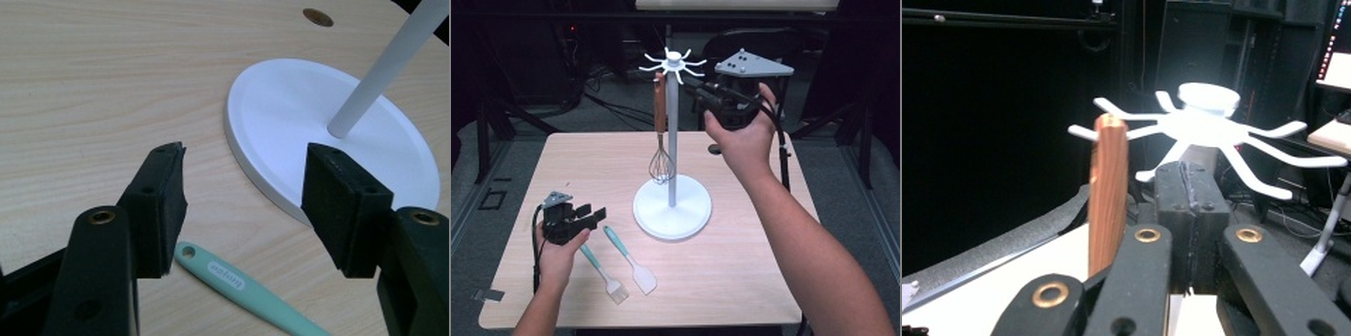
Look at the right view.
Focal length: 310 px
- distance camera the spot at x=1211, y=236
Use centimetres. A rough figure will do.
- 8 centimetres
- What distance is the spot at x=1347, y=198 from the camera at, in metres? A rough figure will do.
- 1.35 metres
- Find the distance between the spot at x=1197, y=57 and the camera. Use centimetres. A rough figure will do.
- 140 centimetres
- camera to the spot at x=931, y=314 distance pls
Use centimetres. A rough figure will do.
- 52 centimetres
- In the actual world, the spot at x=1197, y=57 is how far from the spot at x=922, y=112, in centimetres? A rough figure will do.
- 112 centimetres
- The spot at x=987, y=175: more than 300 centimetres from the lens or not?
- no
